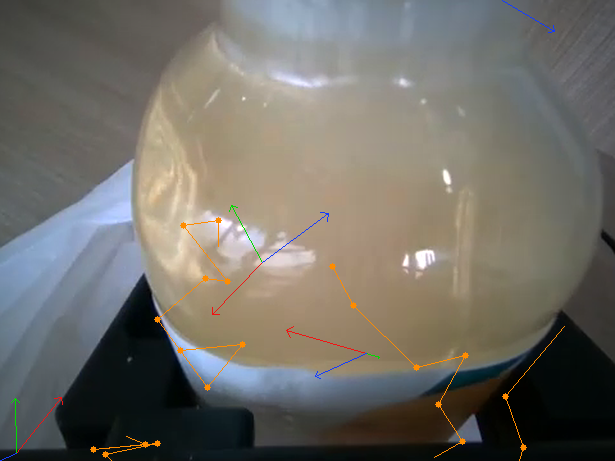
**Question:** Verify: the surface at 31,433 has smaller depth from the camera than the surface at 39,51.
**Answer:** Yes.

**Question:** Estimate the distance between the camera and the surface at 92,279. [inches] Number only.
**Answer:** 8.4

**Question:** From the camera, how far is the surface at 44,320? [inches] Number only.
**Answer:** 7.9

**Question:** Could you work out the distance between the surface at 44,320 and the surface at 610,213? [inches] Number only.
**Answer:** 15.0

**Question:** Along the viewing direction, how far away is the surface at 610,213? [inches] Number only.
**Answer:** 12.7

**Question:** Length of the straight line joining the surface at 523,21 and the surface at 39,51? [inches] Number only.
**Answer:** 15.2

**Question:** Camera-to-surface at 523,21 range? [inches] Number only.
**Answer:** 12.2

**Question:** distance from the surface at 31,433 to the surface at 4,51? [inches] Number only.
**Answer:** 12.3

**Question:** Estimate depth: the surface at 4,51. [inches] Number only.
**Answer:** 13.2

